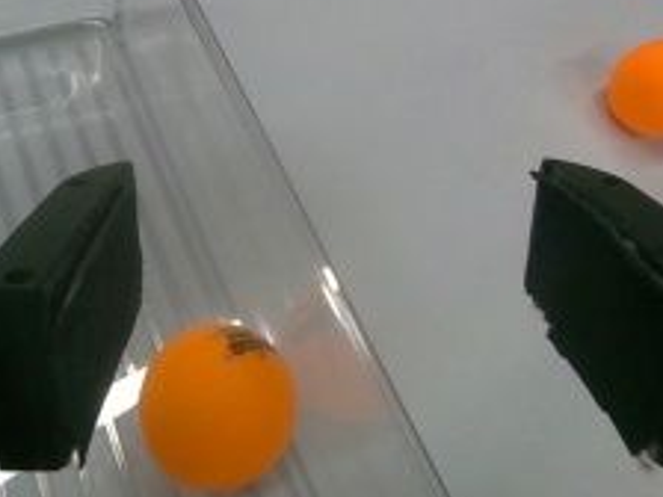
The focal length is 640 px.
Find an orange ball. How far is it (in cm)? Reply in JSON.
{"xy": [217, 386], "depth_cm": 15.3}
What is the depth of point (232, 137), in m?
0.238
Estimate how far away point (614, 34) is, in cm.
30.8
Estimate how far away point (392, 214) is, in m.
0.234
